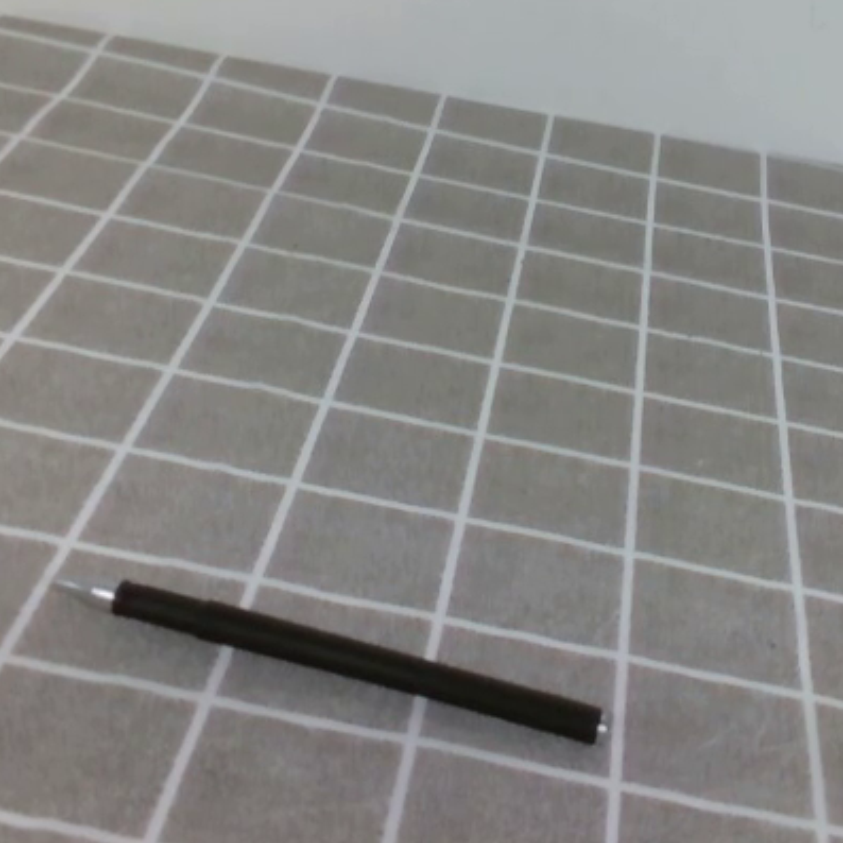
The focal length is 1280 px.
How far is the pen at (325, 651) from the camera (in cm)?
36.2
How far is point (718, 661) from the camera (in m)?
0.396
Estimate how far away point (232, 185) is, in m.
0.552
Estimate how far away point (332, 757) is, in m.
0.341
